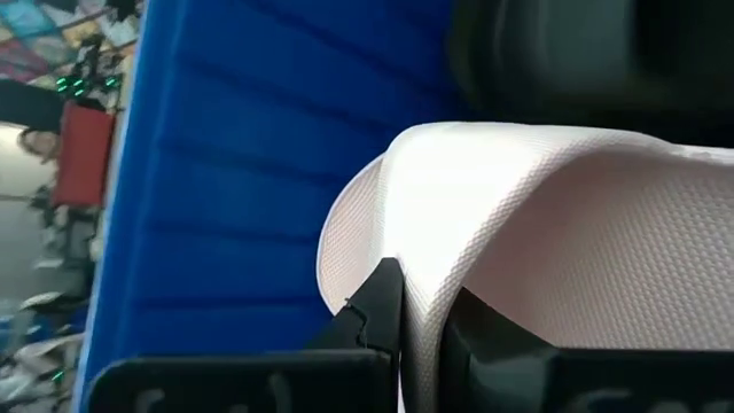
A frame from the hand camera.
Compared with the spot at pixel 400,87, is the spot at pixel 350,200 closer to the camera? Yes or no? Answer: yes
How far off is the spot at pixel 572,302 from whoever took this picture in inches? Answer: approx. 5.0in
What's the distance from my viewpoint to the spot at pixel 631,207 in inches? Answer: approx. 4.3in
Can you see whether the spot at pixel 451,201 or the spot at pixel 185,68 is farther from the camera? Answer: the spot at pixel 185,68
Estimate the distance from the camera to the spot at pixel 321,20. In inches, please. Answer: approx. 6.6in
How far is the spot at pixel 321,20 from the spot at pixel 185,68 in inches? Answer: approx. 2.5in
